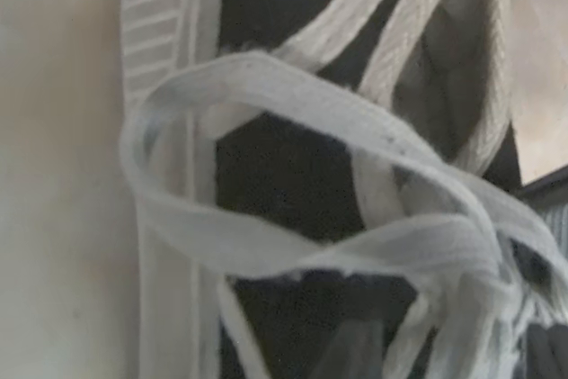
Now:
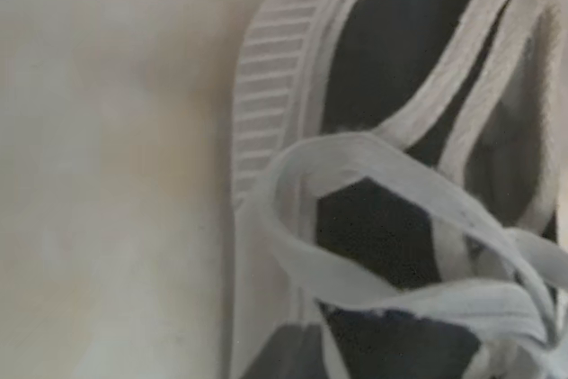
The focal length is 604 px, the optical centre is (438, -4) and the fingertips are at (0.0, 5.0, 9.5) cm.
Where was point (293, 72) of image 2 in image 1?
out of view
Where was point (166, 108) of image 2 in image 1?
[37, 43]
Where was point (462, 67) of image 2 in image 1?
out of view
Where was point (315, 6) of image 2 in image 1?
out of view
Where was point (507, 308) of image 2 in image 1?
[449, 245]
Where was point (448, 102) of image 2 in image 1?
[371, 12]
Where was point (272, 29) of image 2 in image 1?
out of view
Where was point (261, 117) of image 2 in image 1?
[151, 47]
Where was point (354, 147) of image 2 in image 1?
[242, 71]
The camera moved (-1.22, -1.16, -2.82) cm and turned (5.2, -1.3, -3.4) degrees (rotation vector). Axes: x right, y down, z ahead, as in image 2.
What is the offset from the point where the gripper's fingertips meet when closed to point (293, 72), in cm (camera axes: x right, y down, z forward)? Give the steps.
In image 1: out of view, so can't triangulate
Estimated depth ≈ 15.1 cm
Right of the camera = (x - centre x) · depth / focal length = (293 - 438) · 15.1 / 604 = -3.6 cm
Down from the camera = (y - centre y) · depth / focal length = (72 - (-4)) · 15.1 / 604 = 1.9 cm
Offset = (right, down, depth) - fingertips = (-3.6, 1.9, 15.1) - (0.0, 5.0, 9.5) = (-3.6, -3.1, 5.6) cm
If I closed now, would that point be between the fingertips? no
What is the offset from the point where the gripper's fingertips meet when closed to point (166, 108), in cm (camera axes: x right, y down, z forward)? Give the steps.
In image 1: (37, 43)
Lens distortion: small
Without the rotation = (37, 43) rotated by (-5.2, 1.3, 3.4) degrees = (49, 74)
Disparity in x = 49 - 166 = -117 px
Pixels from centre = 49 - 438 = -389 px
Depth = (focal length · move right - pixels from centre · move ahead) / disparity = (604 · (-1.22) - (-389) · (-2.82)) / (-117) = (-736.88 - 1096.98) / (-117) = -1833.86 / (-117) = 15.7 cm
Right of the camera ≈ -7.1 cm
Down from the camera ≈ 2.7 cm
Offset = (right, down, depth) - fingertips = (-7.1, 2.7, 15.7) - (0.0, 5.0, 9.5) = (-7.1, -2.3, 6.2) cm
If I closed now, would that point be between the fingertips? no
